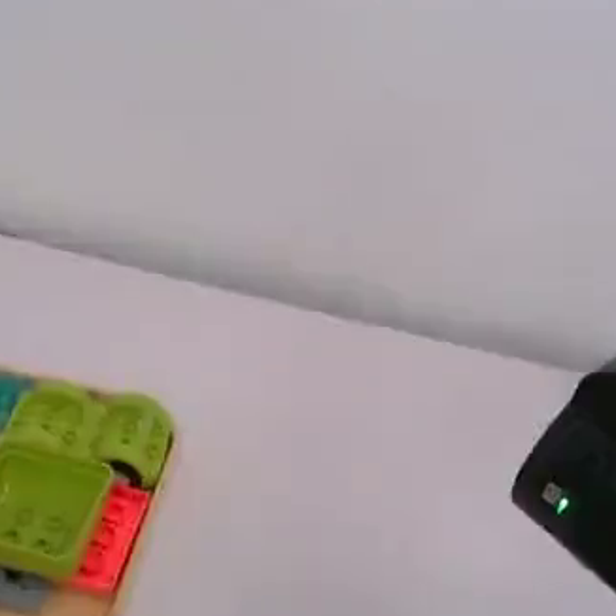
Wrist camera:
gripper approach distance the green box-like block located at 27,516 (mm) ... 220
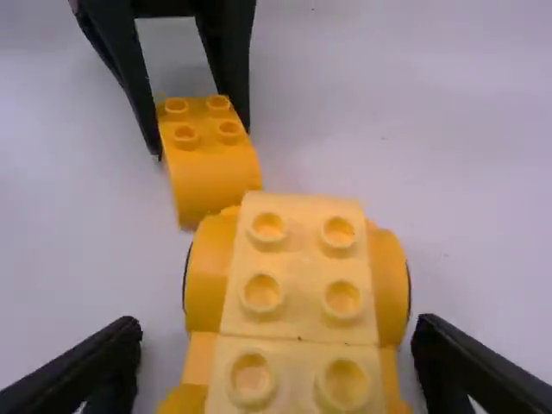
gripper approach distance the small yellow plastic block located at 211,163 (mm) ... 45
